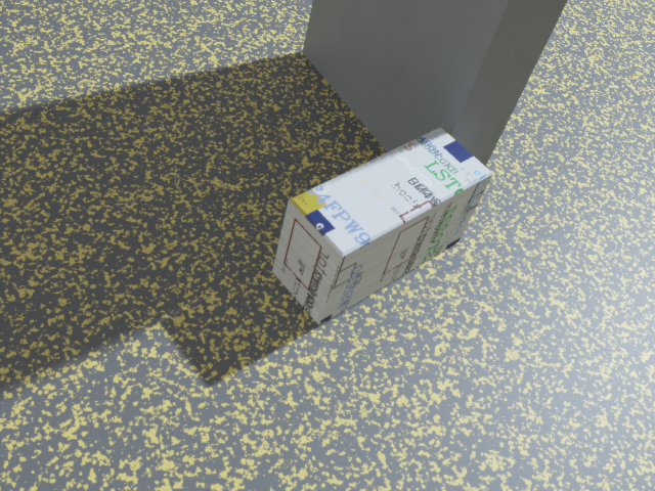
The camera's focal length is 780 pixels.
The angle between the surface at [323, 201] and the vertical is 90 deg.
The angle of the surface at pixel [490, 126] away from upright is 0 deg.
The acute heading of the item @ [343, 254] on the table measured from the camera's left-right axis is 40 deg.
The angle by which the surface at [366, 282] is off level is 90 deg.
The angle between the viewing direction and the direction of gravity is 40 deg.
